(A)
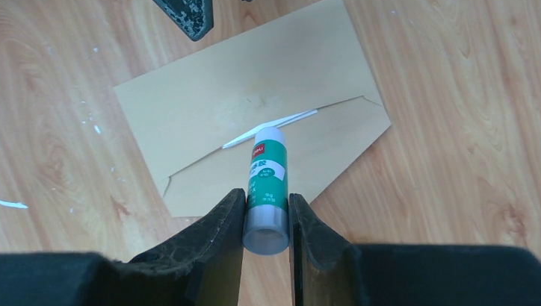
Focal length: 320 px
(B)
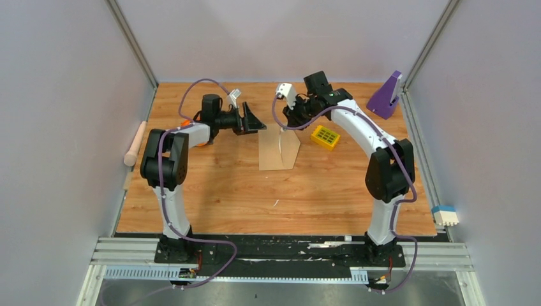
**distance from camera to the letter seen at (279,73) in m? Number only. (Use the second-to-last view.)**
0.291

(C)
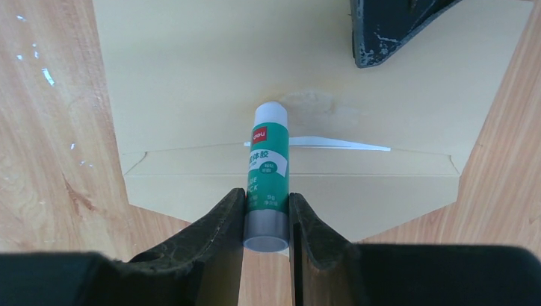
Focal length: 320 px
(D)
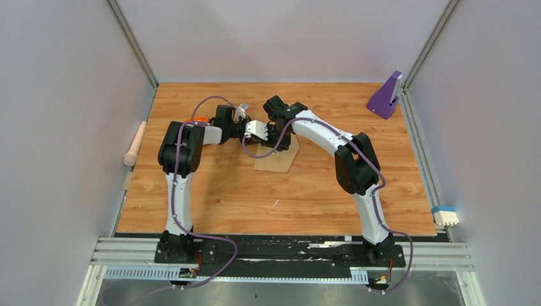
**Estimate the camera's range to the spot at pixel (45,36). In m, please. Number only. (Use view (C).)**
0.151

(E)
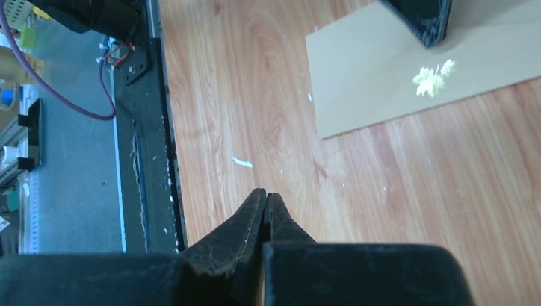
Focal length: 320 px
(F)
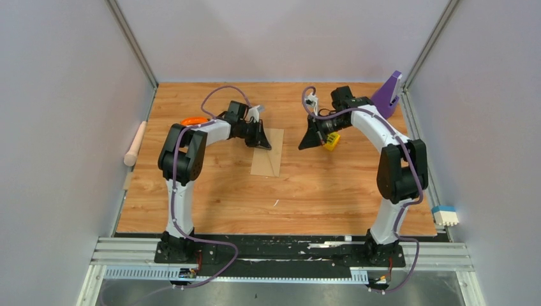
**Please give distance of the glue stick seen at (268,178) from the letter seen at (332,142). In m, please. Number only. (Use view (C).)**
0.069

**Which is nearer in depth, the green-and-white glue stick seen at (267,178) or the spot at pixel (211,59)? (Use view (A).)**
green-and-white glue stick seen at (267,178)

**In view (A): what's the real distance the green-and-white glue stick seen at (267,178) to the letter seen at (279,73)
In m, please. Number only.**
0.168

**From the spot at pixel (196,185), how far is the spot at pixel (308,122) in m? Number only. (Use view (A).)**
0.119

